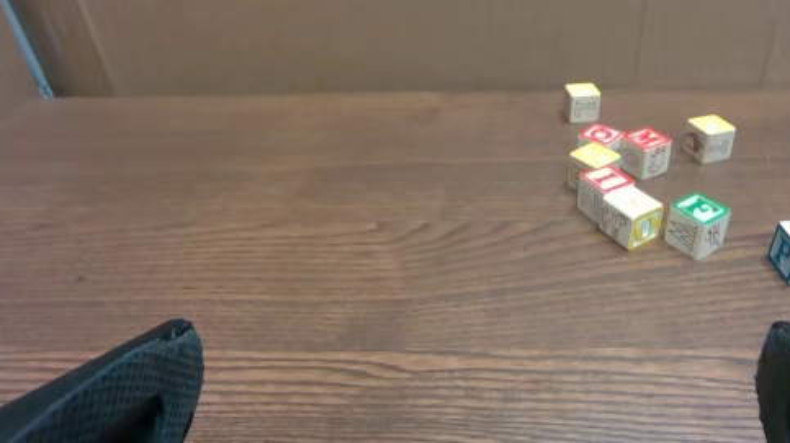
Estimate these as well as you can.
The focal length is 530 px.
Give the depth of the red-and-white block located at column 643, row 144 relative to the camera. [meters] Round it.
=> Approx. 0.43 m.
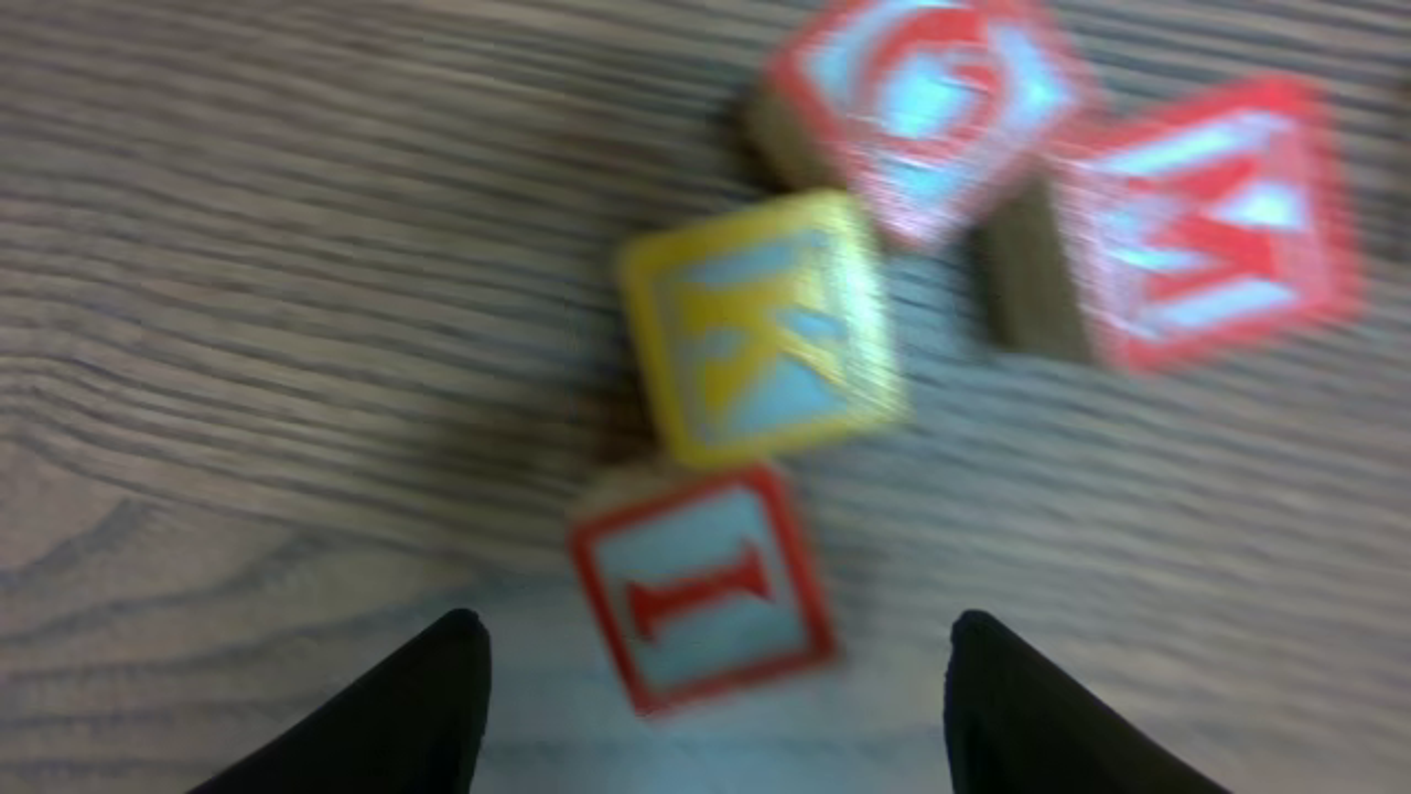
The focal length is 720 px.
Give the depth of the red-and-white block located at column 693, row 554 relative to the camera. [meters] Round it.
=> Approx. 0.09 m.
